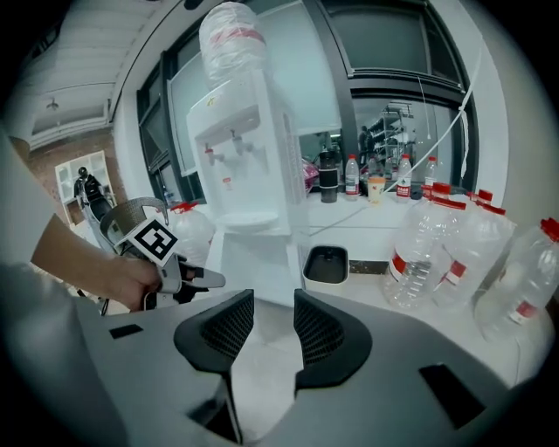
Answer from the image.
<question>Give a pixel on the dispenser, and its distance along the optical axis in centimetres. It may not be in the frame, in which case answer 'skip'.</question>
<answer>(240, 148), 30.2 centimeters</answer>
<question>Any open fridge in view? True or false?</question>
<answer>false</answer>
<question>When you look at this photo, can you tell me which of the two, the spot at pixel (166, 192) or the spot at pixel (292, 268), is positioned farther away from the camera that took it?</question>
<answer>the spot at pixel (166, 192)</answer>
